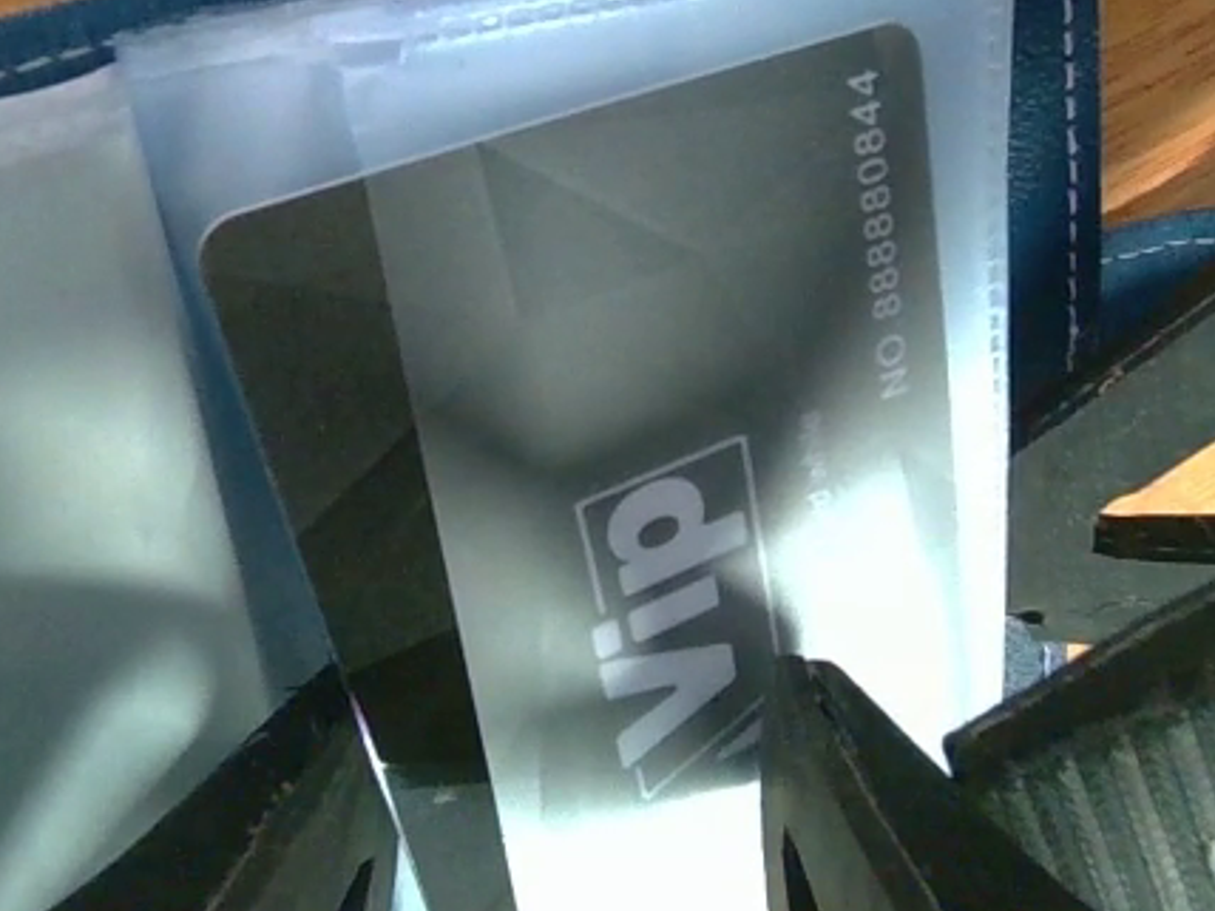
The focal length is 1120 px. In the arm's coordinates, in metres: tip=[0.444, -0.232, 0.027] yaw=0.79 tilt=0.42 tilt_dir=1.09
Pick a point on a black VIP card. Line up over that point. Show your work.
Black VIP card: at (594, 376)
Going straight down, the gripper lands at: (583, 720)
Gap right in the image ≈ -0.001 m
Gap up in the image ≈ 0.033 m
Image right, in the arm's axes = (cos(yaw), sin(yaw)) = (cos(0.79), sin(0.79)) = (0.704, 0.710)
Image up, in the arm's axes = (-sin(yaw), cos(yaw)) = (-0.710, 0.704)
Move = gap right × image right + gap up × image up = -0.001 × (0.704, 0.710) + 0.033 × (-0.710, 0.704) = (-0.024, 0.023) m
New position = tip + move = (0.444, -0.232) + (-0.024, 0.023) = (0.420, -0.209) m
Length of the move = √((-0.024)² + 0.023²) = 0.033 m
Already lined up (within 0.02 m)? 0.033 ≥ 0.02, so no
